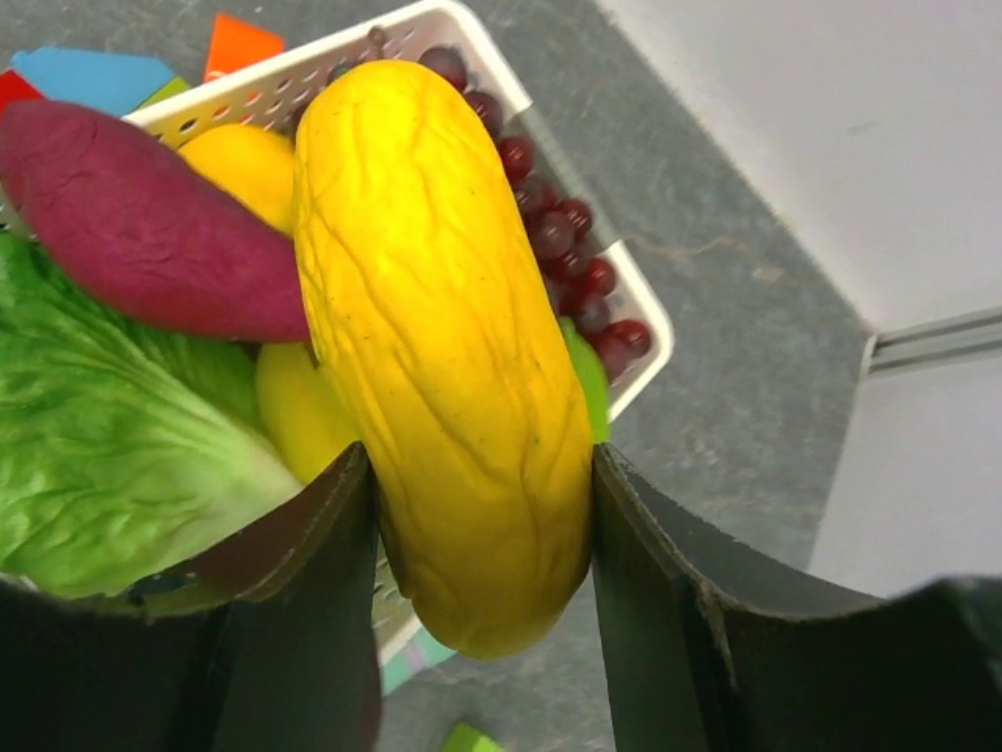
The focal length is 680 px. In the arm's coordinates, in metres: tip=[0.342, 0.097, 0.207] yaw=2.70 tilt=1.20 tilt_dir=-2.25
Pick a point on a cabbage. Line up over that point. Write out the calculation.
Cabbage: at (60, 423)
Spot straight below the gripper: (485, 454)
Gap right in the image ≈ -0.084 m
Gap up in the image ≈ 0.012 m
Image right, in the arm's axes = (cos(yaw), sin(yaw)) = (cos(2.70), sin(2.70)) = (-0.904, 0.427)
Image up, in the arm's axes = (-sin(yaw), cos(yaw)) = (-0.427, -0.904)
Move = gap right · image right + gap up · image up = -0.084 · (-0.904, 0.427) + 0.012 · (-0.427, -0.904) = (0.071, -0.047) m
Goal = tip + move = (0.342, 0.097) + (0.071, -0.047) = (0.413, 0.050) m
Length of the move = √(0.071² + (-0.047)²) = 0.085 m
Lined up before moving (within 0.02 m)? 0.085 ≥ 0.02, so no
